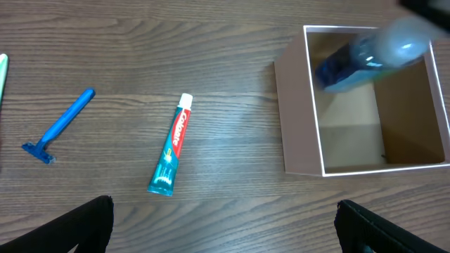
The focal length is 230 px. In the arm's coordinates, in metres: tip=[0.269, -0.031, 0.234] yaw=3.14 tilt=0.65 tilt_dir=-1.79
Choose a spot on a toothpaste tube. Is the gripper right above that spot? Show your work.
Toothpaste tube: pixel (163, 180)
Going straight down, the gripper lands at: (197, 179)
Gap right in the image: about -0.047 m
Gap up in the image: about 0.000 m
Image right, in the arm's axes = (cos(yaw), sin(yaw)) = (cos(3.14), sin(3.14)) = (-1.000, 0.002)
Image up, in the arm's axes = (-sin(yaw), cos(yaw)) = (-0.002, -1.000)
Move = gap right * image right + gap up * image up = -0.047 * (-1.000, 0.002) + 0.000 * (-0.002, -1.000) = (0.047, 0.000) m
Goal = tip + move = (0.269, -0.031) + (0.047, 0.000) = (0.316, -0.031) m
Distance to move = sqrt(0.047^2 + 0.000^2) = 0.047 m
Lined up (within 0.02 m)? 0.047 >= 0.02, so no
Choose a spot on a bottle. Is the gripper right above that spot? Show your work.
Bottle: pixel (383, 50)
Going straight down, the gripper lands at: (197, 179)
Gap right in the image: about 0.174 m
Gap up in the image: about 0.133 m
Image right, in the arm's axes = (cos(yaw), sin(yaw)) = (cos(3.14), sin(3.14)) = (-1.000, 0.002)
Image up, in the arm's axes = (-sin(yaw), cos(yaw)) = (-0.002, -1.000)
Move = gap right * image right + gap up * image up = 0.174 * (-1.000, 0.002) + 0.133 * (-0.002, -1.000) = (-0.174, -0.133) m
Goal = tip + move = (0.269, -0.031) + (-0.174, -0.133) = (0.095, -0.164) m
Distance to move = sqrt((-0.174)^2 + (-0.133)^2) = 0.219 m
Lined up (within 0.02 m)? 0.219 >= 0.02, so no
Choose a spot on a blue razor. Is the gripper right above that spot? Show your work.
Blue razor: pixel (36, 150)
Going straight down, the gripper lands at: (197, 179)
Gap right in the image: about -0.210 m
Gap up in the image: about 0.038 m
Image right, in the arm's axes = (cos(yaw), sin(yaw)) = (cos(3.14), sin(3.14)) = (-1.000, 0.002)
Image up, in the arm's axes = (-sin(yaw), cos(yaw)) = (-0.002, -1.000)
Move = gap right * image right + gap up * image up = -0.210 * (-1.000, 0.002) + 0.038 * (-0.002, -1.000) = (0.210, -0.038) m
Goal = tip + move = (0.269, -0.031) + (0.210, -0.038) = (0.479, -0.069) m
Distance to move = sqrt(0.210^2 + (-0.038)^2) = 0.213 m
Lined up (within 0.02 m)? 0.213 >= 0.02, so no
